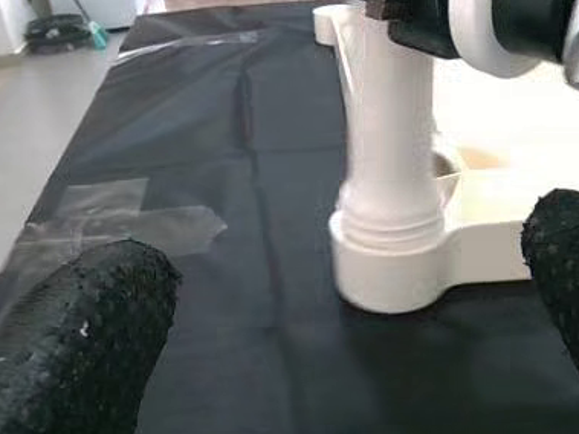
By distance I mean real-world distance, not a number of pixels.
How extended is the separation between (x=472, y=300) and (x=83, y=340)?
23.1 centimetres

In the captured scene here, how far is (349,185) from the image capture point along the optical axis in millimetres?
265

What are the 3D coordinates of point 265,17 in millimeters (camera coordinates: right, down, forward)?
(-31, -252, 782)

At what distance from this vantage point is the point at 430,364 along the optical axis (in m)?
0.244

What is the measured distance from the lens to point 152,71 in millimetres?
622

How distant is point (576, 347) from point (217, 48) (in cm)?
63.3

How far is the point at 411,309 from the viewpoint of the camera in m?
0.272

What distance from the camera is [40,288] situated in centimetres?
8.0

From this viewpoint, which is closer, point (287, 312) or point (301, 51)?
point (287, 312)

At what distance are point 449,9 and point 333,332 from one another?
0.146 m

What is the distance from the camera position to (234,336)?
0.878ft

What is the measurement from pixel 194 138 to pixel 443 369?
0.931 feet

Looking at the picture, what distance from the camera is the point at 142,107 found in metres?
0.531

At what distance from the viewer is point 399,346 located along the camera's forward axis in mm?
255

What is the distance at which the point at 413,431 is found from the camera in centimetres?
21.8

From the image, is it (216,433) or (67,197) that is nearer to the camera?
(216,433)

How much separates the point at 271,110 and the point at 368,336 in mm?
280

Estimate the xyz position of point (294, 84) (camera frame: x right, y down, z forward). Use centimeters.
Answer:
(0.4, -11.7, 55.0)

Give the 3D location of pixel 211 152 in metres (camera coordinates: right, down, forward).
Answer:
(-0.054, -0.046, 0.440)

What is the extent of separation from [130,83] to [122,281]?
0.543m

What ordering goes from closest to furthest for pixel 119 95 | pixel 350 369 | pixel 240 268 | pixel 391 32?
1. pixel 391 32
2. pixel 350 369
3. pixel 240 268
4. pixel 119 95

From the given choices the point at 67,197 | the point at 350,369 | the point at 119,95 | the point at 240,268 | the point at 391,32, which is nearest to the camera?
the point at 391,32

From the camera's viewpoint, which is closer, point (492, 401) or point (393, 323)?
point (492, 401)
